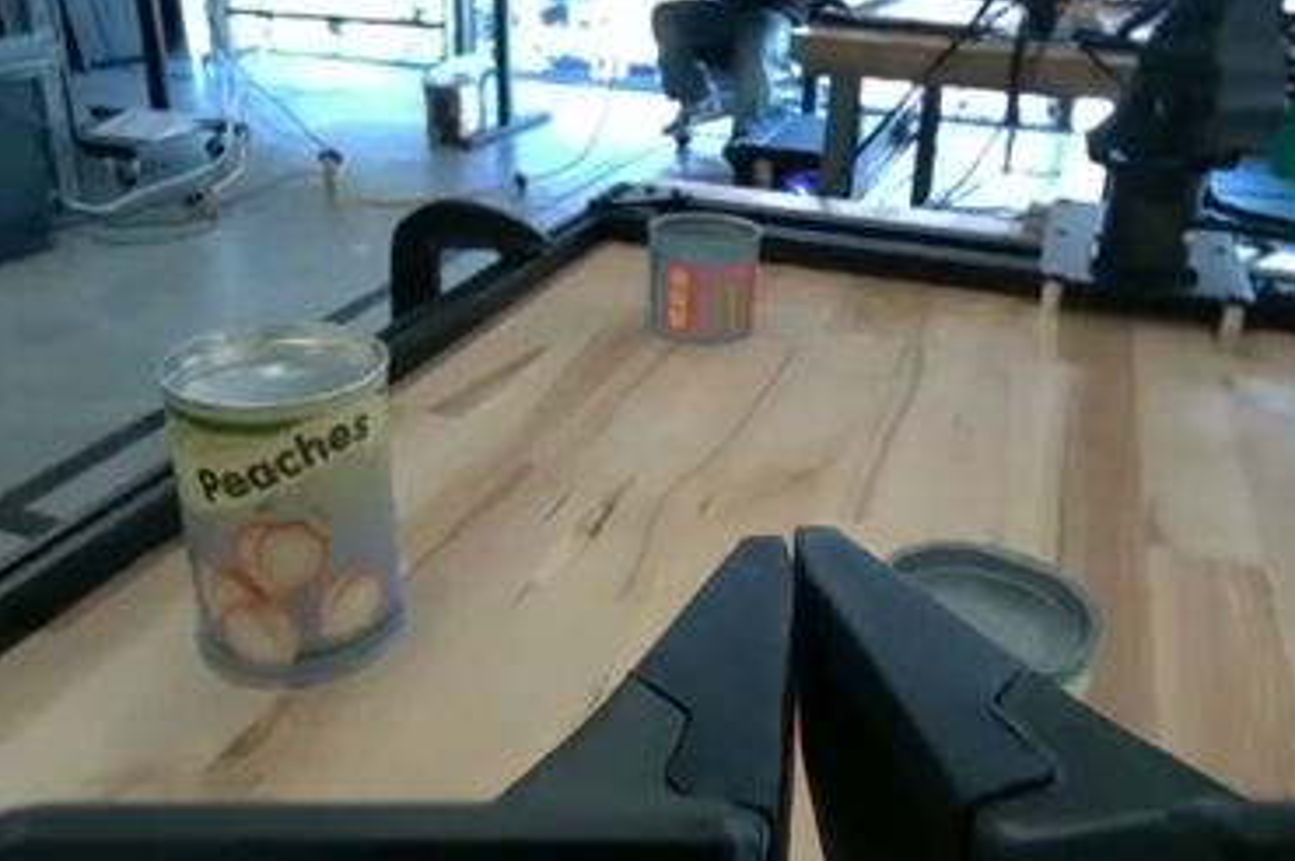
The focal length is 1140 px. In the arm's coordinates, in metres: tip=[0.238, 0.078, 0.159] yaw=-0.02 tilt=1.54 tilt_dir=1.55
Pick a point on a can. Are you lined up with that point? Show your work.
Can: at (274, 390)
Where the gripper would land, going straight down: below the image
Gap right in the image ~ -0.129 m
Gap up in the image ~ 0.218 m
Image right, in the arm's axes = (cos(yaw), sin(yaw)) = (cos(-0.02), sin(-0.02)) = (1.000, -0.020)
Image up, in the arm's axes = (-sin(yaw), cos(yaw)) = (0.020, 1.000)
Move = gap right * image right + gap up * image up = -0.129 * (1.000, -0.020) + 0.218 * (0.020, 1.000) = (-0.125, 0.221) m
New position = tip + move = (0.238, 0.078) + (-0.125, 0.221) = (0.113, 0.299) m
Length of the move = sqrt((-0.125)**2 + 0.221**2) = 0.254 m
Lined up (within 0.02 m)? 0.254 >= 0.02, so no
